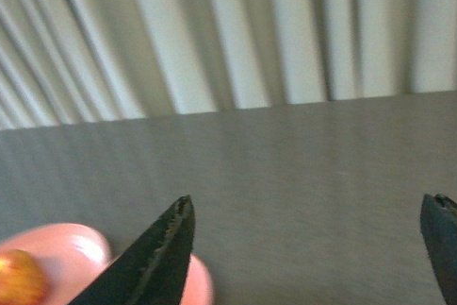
The apple lies to the gripper's left.
In the gripper's forward direction, the gap from the tips to the apple measures 0.172 m.
In the eye-in-hand camera, the up/down gap between the gripper's aim and the apple is 0.276 m down.
